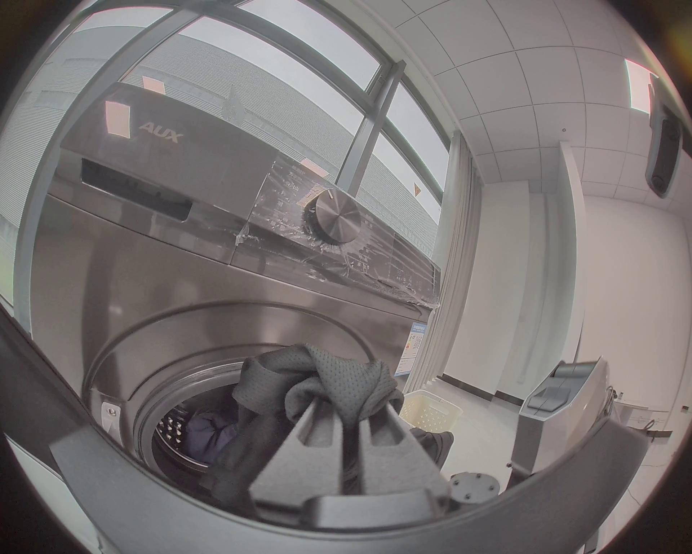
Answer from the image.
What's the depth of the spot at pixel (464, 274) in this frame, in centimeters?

201.7 cm.

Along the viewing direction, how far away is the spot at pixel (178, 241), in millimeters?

117 mm.

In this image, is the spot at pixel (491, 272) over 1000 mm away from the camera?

Yes.

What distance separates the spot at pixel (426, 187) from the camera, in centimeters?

169.1 cm.

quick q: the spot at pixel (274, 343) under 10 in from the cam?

Yes.

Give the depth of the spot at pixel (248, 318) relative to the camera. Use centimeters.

16.7 cm.

